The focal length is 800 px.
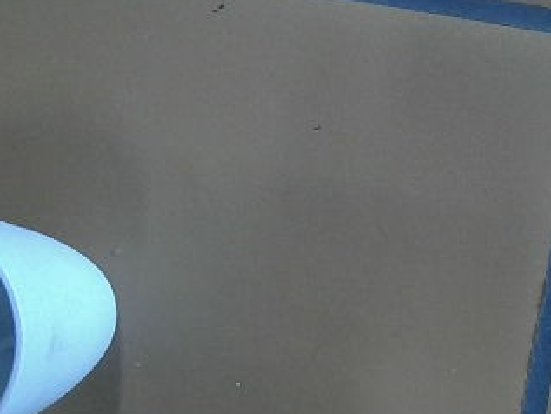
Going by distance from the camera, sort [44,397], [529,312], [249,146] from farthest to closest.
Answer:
[249,146]
[529,312]
[44,397]

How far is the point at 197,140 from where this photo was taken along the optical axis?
347mm

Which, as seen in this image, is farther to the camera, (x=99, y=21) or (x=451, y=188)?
(x=99, y=21)

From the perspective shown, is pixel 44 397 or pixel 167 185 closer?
pixel 44 397

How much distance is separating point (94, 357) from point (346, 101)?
0.143 meters

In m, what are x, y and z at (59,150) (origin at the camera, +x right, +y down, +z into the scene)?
(-0.090, -0.023, 0.357)

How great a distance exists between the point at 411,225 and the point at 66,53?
16.2 cm

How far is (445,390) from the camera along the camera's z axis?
322 mm

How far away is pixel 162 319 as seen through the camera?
1.135ft

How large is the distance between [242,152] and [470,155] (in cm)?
9.5

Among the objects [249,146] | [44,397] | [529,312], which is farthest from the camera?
[249,146]

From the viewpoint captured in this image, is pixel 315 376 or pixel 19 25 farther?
pixel 19 25

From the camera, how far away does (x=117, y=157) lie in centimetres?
35.2

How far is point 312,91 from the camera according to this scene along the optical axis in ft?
1.113

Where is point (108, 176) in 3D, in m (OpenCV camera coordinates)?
(-0.069, -0.012, 0.353)

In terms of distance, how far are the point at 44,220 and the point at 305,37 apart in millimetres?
134

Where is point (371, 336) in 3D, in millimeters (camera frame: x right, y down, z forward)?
(39, 54, 329)

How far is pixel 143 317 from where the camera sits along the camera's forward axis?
347 mm

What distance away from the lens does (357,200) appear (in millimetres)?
333

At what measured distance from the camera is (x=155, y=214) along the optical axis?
0.349 metres

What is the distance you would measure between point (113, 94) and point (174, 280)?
0.082 metres

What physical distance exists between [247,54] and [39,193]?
10.6 cm

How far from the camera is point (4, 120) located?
0.362 metres
